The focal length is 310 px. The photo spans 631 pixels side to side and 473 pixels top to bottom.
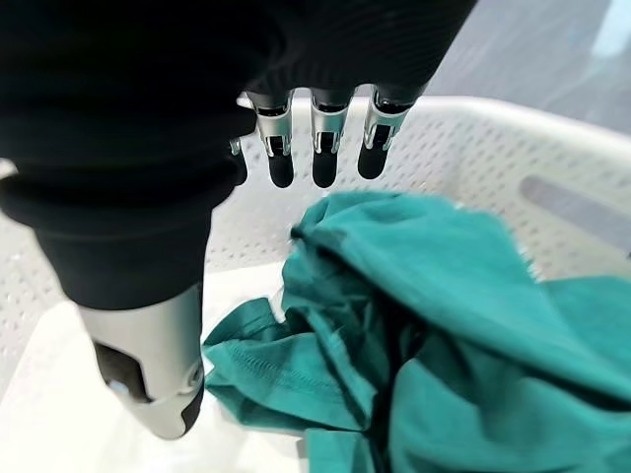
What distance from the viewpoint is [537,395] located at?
4.32 inches

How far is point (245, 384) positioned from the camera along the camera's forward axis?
0.492ft

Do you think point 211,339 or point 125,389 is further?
point 211,339

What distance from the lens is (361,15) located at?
0.211 ft

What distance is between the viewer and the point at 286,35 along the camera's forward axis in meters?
0.061

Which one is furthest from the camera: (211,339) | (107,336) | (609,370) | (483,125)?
(483,125)

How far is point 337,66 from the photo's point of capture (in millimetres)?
77

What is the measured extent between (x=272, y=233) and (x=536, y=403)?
0.682 feet

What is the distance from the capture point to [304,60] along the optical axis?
2.88 inches

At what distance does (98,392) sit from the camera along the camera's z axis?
206 millimetres

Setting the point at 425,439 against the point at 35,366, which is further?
the point at 35,366

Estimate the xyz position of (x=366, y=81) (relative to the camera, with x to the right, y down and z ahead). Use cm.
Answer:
(1.9, -4.7, 8.5)

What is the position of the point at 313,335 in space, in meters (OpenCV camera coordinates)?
(0.008, 0.045, 0.166)

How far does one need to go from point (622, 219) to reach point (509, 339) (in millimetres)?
152

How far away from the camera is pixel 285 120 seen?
0.433 feet

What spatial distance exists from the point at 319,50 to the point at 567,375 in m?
0.132

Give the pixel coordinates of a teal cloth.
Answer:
(444, 324)
